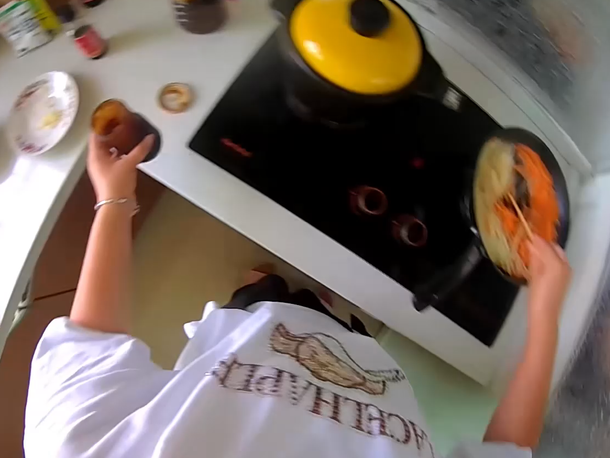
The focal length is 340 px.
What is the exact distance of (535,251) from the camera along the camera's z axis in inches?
15.11

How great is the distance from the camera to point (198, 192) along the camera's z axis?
535 mm

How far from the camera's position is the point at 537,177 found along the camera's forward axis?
1.764 feet

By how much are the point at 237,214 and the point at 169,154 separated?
0.509ft

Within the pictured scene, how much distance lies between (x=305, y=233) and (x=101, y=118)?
359 millimetres

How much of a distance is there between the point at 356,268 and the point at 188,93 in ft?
1.40

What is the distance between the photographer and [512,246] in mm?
525

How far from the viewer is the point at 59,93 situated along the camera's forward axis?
1.522 ft

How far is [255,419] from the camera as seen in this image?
0.21m

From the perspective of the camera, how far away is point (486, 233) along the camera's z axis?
1.706ft

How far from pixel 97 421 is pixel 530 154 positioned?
73.6 cm

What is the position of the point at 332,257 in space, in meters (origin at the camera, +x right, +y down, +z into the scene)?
(0.046, 0.048, 0.568)

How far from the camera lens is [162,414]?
189 millimetres

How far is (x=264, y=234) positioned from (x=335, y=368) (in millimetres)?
277

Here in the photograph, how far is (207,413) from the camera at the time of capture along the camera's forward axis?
0.645ft

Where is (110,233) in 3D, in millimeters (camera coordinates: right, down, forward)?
(-229, 5, 354)

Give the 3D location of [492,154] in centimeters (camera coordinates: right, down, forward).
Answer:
(33.1, -12.8, 51.6)
